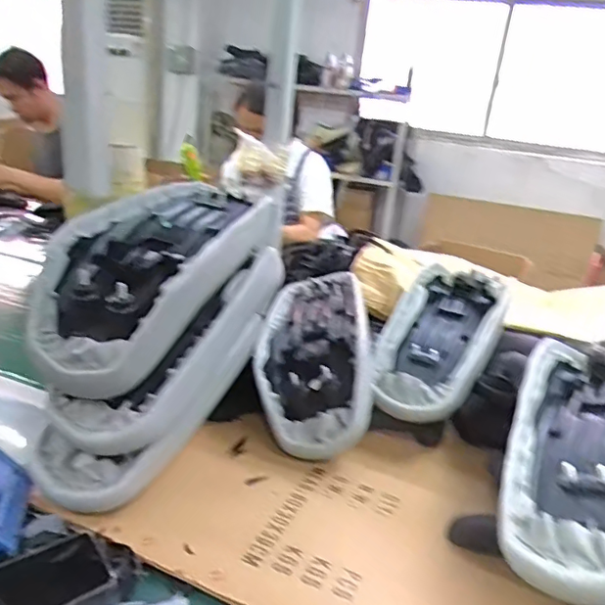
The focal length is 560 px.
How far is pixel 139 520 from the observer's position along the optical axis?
0.632 meters

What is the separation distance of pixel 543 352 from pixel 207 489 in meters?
0.462

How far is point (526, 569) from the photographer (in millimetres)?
492

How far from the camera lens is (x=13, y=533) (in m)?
0.594

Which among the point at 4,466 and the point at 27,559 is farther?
the point at 4,466

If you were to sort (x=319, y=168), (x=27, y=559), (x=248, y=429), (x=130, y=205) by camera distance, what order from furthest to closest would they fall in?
(x=319, y=168)
(x=248, y=429)
(x=130, y=205)
(x=27, y=559)

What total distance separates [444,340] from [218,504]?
17.38 inches

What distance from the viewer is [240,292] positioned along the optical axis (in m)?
0.741

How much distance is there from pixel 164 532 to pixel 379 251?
836 mm

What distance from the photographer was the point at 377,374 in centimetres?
83.5

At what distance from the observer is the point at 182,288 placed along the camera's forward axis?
1.972 ft

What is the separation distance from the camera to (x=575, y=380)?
0.691m

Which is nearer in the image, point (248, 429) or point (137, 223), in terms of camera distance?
point (137, 223)

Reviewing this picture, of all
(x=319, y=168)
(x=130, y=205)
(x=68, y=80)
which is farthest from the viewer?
(x=319, y=168)

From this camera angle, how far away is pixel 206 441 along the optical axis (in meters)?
0.779

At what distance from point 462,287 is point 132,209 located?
2.001 feet

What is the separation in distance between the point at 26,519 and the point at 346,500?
373 millimetres

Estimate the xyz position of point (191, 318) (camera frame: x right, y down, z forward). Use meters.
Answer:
(-0.132, 0.019, 0.663)

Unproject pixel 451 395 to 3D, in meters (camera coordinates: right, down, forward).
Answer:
(0.216, 0.134, 0.809)

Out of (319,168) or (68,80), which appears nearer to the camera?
(68,80)

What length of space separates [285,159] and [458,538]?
2.582ft

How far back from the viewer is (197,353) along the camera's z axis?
66.6 cm

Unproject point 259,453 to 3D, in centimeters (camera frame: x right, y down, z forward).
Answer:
(-6.0, 21.4, 78.9)
